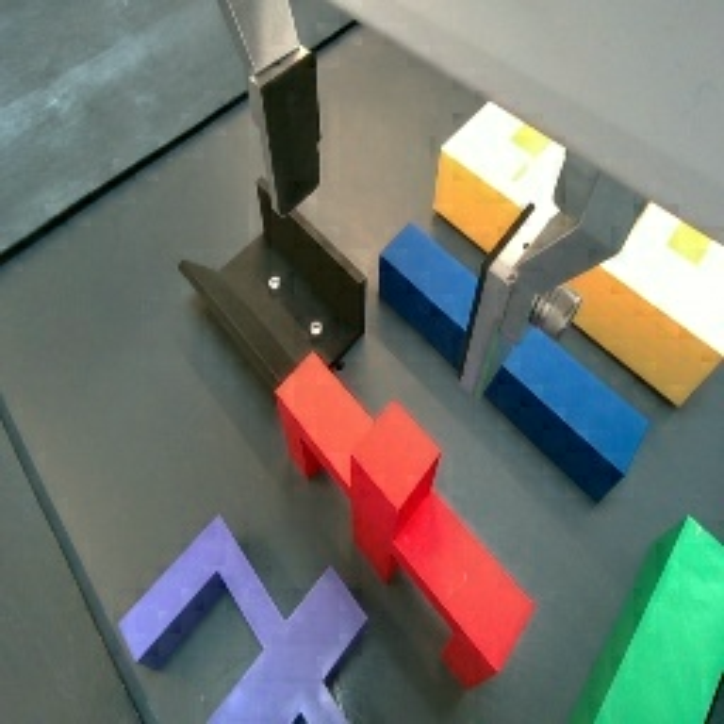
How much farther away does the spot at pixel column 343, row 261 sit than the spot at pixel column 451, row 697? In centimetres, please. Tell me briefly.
Depth difference is 7.4cm.
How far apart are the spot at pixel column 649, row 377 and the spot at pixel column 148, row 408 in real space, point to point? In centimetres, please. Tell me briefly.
Just about 37.4cm.
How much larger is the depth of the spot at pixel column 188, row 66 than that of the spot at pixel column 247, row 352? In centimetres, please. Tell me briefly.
Around 15.2cm, I think.
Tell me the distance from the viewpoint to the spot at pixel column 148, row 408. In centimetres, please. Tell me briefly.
Looks like 32.8cm.
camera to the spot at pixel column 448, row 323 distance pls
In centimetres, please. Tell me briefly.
I'd estimate 32.1cm.
